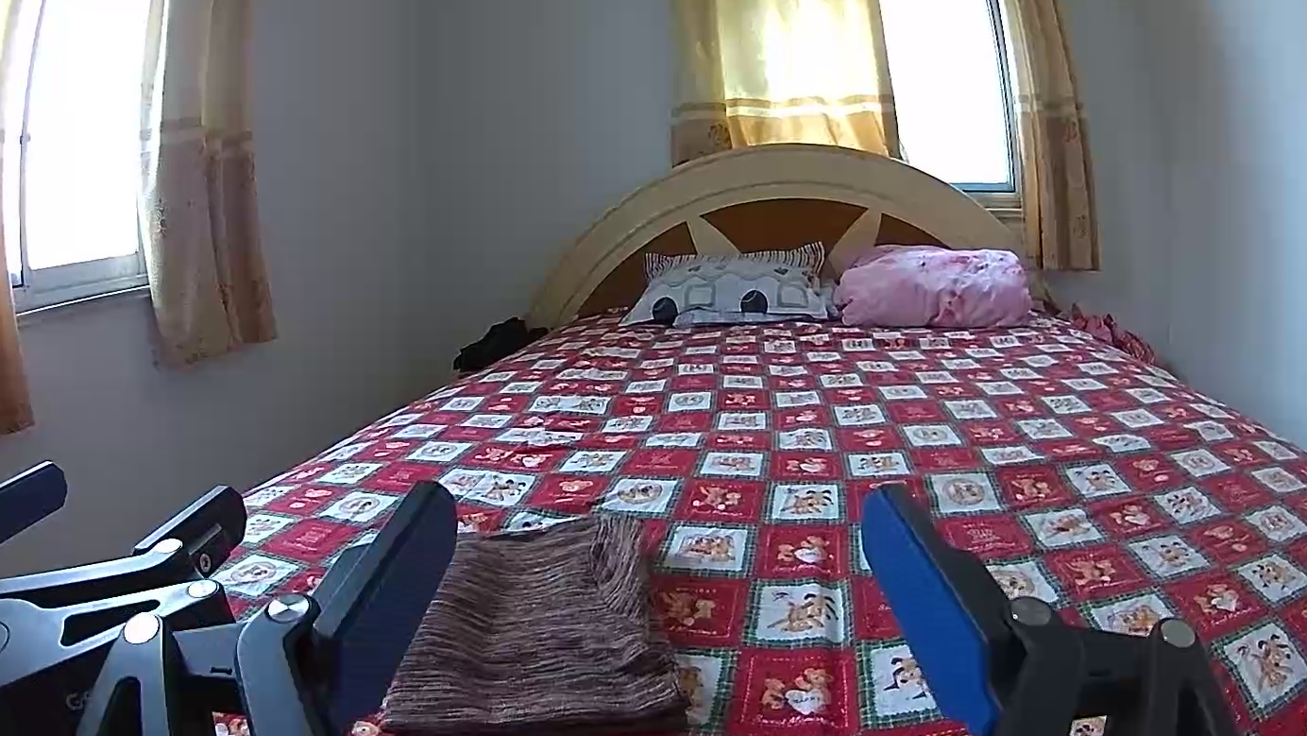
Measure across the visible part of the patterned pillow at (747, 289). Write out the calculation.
True size: about 52.0 cm
Edges: (645, 292), (816, 287)
Apparent size = sqrt((816 - 645)^2 + (292 - 287)^2) = 171 px
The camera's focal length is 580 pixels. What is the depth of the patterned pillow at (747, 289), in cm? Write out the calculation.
Depth = focal length * true size / apparent size = 580 * 52.0 / 171 = 176.4 cm
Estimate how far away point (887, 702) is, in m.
0.301
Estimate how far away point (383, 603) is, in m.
0.085
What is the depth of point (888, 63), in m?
1.727
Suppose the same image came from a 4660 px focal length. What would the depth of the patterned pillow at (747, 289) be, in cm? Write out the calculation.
Depth = focal length * true size / apparent size = 4660 * 52.0 / 171 = 1417.1 cm
